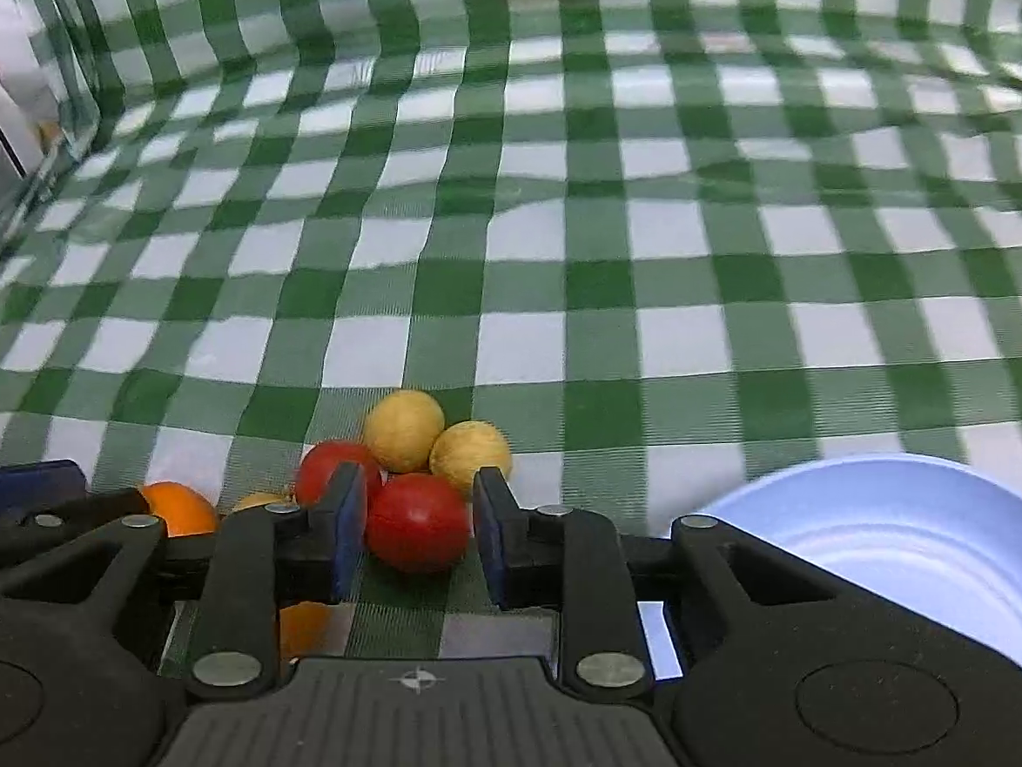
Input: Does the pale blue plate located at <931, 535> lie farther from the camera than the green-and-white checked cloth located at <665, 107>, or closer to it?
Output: Closer.
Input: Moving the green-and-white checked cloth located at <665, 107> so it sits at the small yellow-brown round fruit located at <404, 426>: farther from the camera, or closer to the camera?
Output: Closer.
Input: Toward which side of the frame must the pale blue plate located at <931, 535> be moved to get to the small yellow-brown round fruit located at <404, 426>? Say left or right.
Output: Left.
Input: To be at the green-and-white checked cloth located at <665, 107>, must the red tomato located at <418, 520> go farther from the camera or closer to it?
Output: Farther.
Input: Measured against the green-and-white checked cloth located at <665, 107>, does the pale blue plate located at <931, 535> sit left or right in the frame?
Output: Right.
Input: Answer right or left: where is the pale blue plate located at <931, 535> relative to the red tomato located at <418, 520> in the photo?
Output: Right.
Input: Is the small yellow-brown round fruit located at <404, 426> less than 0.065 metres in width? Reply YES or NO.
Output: YES.
